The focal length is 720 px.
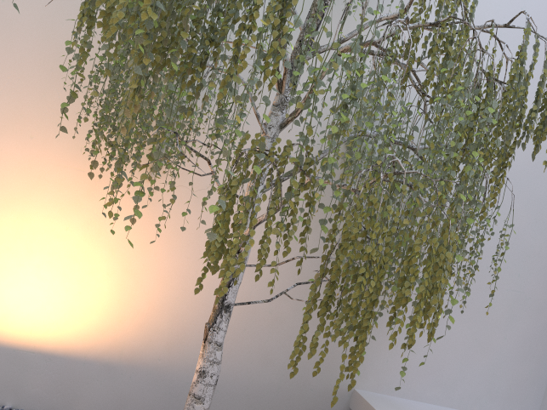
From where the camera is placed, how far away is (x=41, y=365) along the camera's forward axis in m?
3.57

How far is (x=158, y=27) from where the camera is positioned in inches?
93.6

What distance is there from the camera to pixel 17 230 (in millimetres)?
3557

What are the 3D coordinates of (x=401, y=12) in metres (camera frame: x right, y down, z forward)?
(0.45, -0.69, 2.64)

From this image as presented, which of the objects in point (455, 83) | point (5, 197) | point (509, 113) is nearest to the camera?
point (455, 83)

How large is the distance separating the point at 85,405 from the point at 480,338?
2081 millimetres

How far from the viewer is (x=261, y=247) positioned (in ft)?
7.70

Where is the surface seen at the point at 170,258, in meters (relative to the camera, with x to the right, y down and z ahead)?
(-0.49, 0.27, 3.65)

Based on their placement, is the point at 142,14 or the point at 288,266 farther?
the point at 288,266

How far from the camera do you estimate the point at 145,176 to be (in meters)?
2.38

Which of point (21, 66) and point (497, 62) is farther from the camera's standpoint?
point (497, 62)

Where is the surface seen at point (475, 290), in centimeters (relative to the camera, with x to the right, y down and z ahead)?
(112, 47, 388)

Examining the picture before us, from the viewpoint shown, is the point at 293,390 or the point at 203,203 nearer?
the point at 203,203

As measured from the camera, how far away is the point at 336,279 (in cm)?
231

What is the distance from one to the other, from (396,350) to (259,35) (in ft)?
6.97

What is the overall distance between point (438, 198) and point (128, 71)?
132 centimetres

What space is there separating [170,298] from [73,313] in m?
0.44

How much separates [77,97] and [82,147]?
1.28ft

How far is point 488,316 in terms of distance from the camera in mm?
3892

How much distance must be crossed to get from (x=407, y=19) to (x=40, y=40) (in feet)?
5.97

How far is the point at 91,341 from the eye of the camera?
11.8 ft

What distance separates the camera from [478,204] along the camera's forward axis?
2.46 metres

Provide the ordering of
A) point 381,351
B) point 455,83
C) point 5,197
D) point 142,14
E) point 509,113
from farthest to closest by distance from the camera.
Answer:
1. point 381,351
2. point 5,197
3. point 509,113
4. point 455,83
5. point 142,14
